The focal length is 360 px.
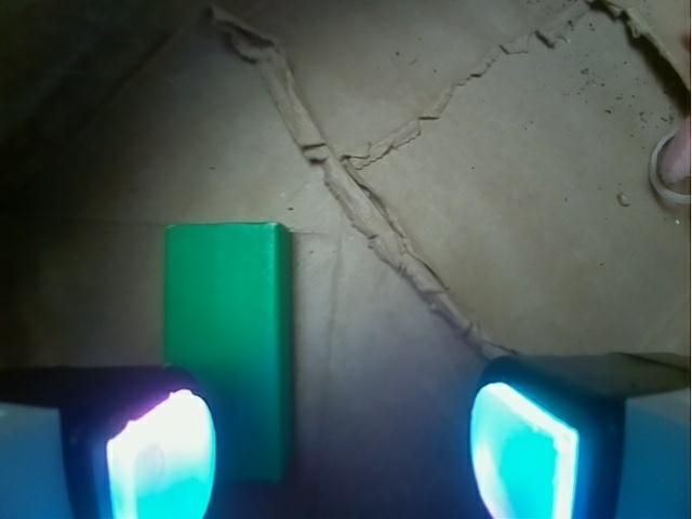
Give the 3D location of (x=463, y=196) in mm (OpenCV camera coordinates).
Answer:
(33, -17, 86)

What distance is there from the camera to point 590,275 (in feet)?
0.265

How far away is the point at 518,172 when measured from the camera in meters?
0.085

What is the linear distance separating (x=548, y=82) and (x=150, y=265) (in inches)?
4.37

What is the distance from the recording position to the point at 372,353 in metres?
0.083

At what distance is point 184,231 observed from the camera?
78 millimetres

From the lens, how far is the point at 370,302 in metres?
0.084

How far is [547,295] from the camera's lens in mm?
81

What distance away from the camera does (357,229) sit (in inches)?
3.38

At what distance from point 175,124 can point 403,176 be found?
61 millimetres

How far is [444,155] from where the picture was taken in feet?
0.286

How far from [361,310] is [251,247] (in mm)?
29

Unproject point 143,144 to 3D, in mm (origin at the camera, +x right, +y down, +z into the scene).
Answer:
(-49, -32, 93)

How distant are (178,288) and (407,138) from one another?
6.5 centimetres

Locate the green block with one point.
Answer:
(227, 346)
